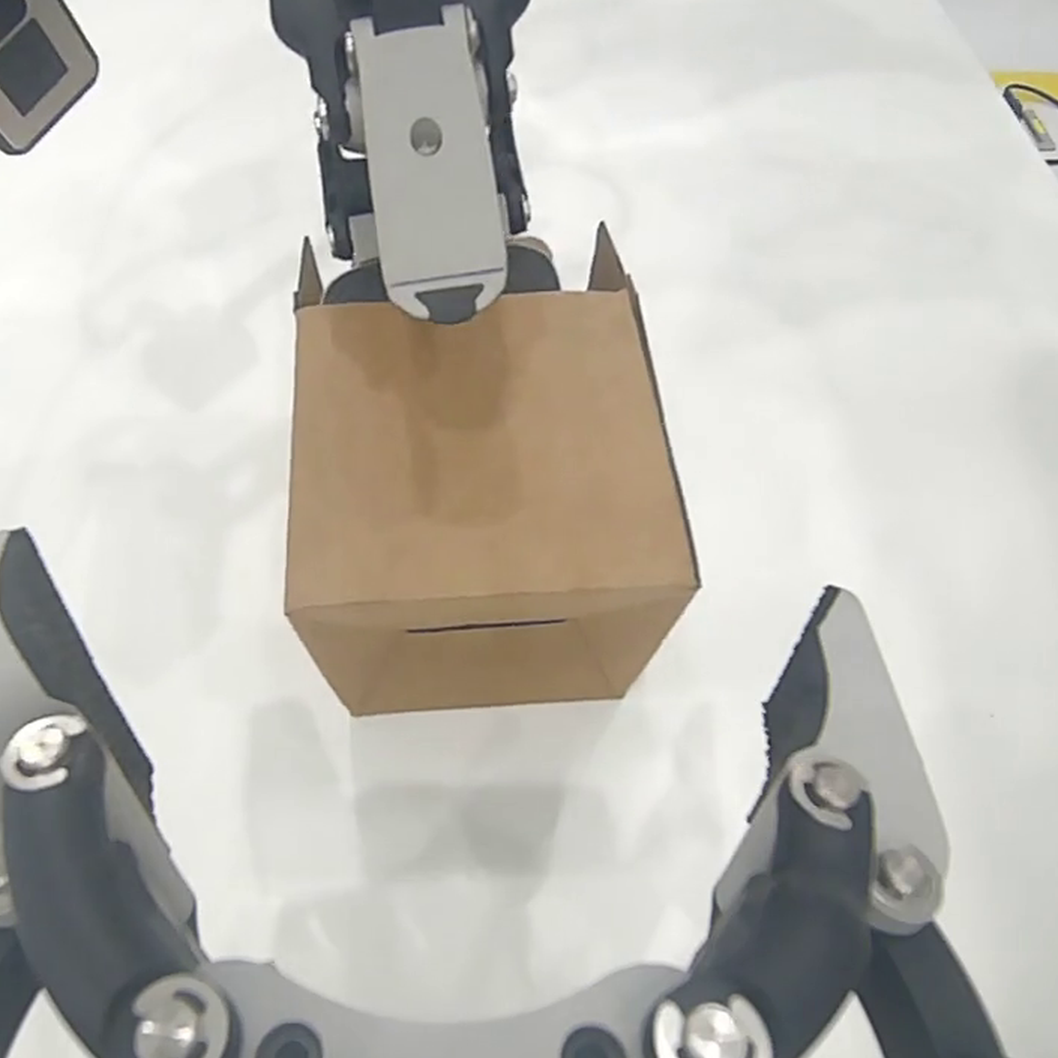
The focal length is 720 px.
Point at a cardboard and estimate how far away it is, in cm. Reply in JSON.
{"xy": [486, 501], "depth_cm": 14.9}
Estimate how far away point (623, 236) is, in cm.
30.1
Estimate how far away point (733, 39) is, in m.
0.370
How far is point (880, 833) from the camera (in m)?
0.081
